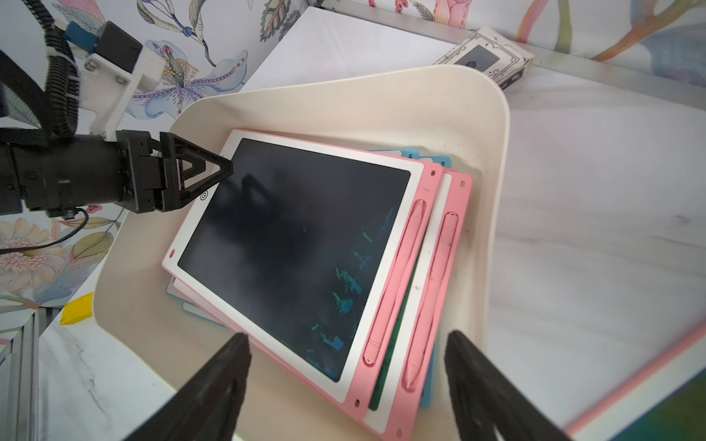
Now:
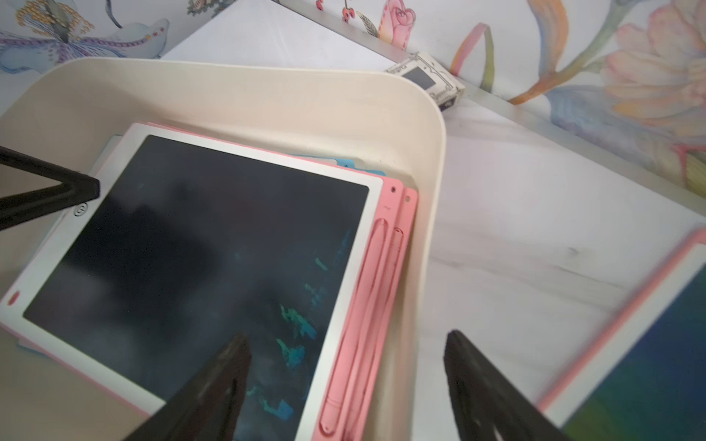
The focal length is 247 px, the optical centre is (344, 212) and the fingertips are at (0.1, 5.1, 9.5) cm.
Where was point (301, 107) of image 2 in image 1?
[365, 109]
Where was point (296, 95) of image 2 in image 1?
[361, 99]
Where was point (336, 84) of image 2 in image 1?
[397, 84]
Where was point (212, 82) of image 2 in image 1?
[289, 100]
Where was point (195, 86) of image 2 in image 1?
[279, 106]
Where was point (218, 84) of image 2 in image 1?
[293, 101]
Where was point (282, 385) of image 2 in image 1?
[336, 326]
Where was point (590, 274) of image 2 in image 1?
[701, 244]
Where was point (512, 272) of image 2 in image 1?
[599, 245]
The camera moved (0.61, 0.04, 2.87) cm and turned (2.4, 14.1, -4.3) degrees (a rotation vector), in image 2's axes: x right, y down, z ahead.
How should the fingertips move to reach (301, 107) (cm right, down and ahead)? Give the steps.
Same point in image 1: (365, 109)
Lens distortion: small
Corrected for the turn = (365, 109) rotated by (-2.4, -14.1, 4.3) degrees = (311, 120)
Parallax in y = 120 - 107 = 13 px
Pixels from centre = 120 - 212 = -92 px
Depth = (focal length * move down - pixels from centre * move ahead) / parallax = (247 * 0.04 - (-92) * 2.87) / 13 = (9.88 - (-264.04)) / 13 = 273.92 / 13 = 21.1 cm
Right of the camera: about -3.7 cm
Down from the camera: about -8.3 cm
From the fingertips = (right, down, depth) - fingertips = (-3.7, -8.3, 21.1) - (0.1, 5.1, 9.5) = (-3.8, -13.4, 11.6) cm
Between the fingers? no
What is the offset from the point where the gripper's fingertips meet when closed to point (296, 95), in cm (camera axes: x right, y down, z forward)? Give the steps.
Same point in image 1: (361, 99)
Lens distortion: small
Corrected for the turn = (361, 99) rotated by (-2.4, -14.1, 4.3) degrees = (308, 110)
Parallax in y = 110 - 95 = 15 px
Pixels from centre = 110 - 212 = -102 px
Depth = (focal length * move down - pixels from centre * move ahead) / parallax = (247 * 0.04 - (-102) * 2.87) / 15 = (9.88 - (-292.74)) / 15 = 302.62 / 15 = 20.2 cm
Right of the camera: about -3.9 cm
Down from the camera: about -8.9 cm
From the fingertips = (right, down, depth) - fingertips = (-3.9, -8.9, 20.2) - (0.1, 5.1, 9.5) = (-4.0, -14.0, 10.7) cm
Between the fingers? no
